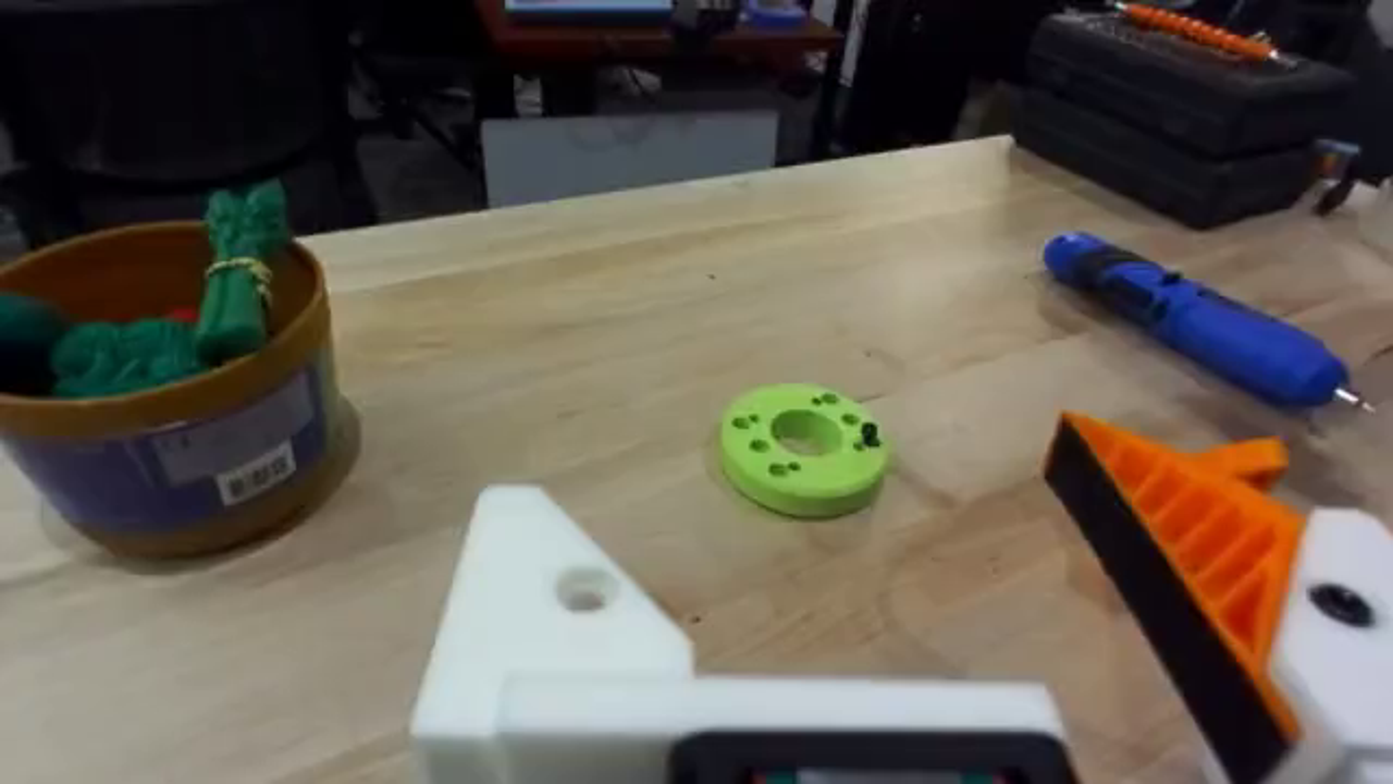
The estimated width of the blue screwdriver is 0.046 m.
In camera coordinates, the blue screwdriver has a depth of 0.519 m.
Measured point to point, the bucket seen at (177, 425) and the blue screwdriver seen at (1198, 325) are 0.573 m apart.
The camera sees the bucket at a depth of 0.298 m.
